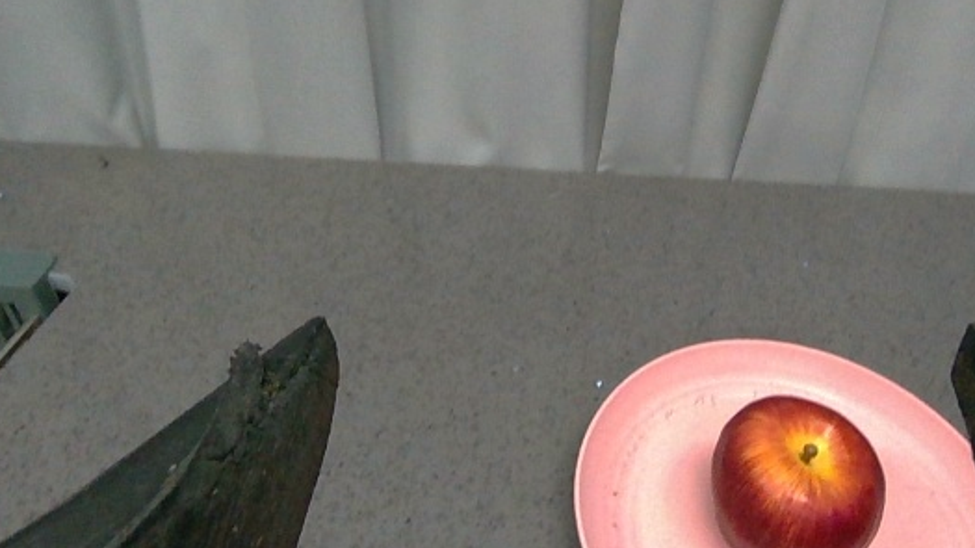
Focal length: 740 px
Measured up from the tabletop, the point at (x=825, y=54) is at 136mm.
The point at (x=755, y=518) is 58mm above the tabletop.
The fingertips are 284mm off the tabletop.
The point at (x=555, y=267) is 0mm above the tabletop.
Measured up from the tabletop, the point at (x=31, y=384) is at 0mm.
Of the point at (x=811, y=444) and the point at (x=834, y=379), the point at (x=811, y=444) is higher.
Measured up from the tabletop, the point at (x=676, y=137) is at 42mm.
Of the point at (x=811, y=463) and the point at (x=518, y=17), the point at (x=811, y=463) is lower.
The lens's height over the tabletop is 355mm.
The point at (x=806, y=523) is 65mm above the tabletop.
